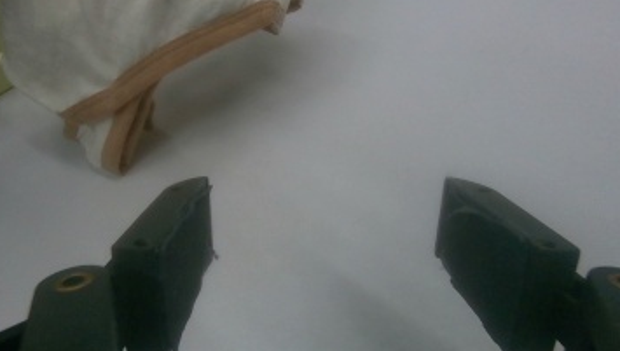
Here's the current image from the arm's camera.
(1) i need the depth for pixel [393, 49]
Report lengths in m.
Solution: Roughly 0.248m.
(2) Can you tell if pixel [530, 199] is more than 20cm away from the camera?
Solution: no
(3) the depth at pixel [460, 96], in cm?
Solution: 21.2cm.
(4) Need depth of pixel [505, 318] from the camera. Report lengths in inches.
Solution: The camera is 3.0in from pixel [505, 318].
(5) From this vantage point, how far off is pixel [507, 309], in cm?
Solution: 7.5cm, roughly.
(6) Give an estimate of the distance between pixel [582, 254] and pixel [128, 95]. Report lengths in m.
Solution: It's about 0.211m.
